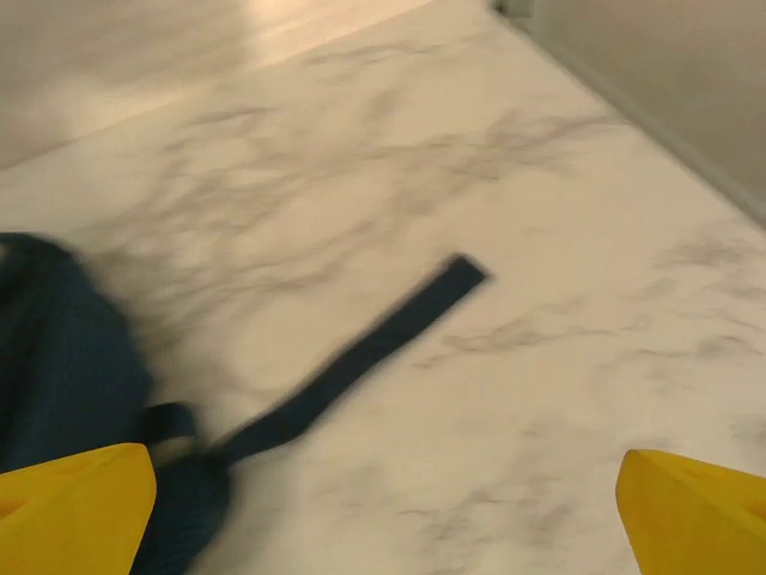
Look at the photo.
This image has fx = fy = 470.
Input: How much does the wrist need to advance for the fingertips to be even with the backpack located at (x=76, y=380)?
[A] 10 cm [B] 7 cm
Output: A
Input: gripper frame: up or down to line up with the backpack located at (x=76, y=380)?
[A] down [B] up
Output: A
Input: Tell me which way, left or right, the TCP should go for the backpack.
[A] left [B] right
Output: A
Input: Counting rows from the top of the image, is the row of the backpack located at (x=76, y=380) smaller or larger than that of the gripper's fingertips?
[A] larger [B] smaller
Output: B
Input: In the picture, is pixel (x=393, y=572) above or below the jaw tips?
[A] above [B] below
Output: B
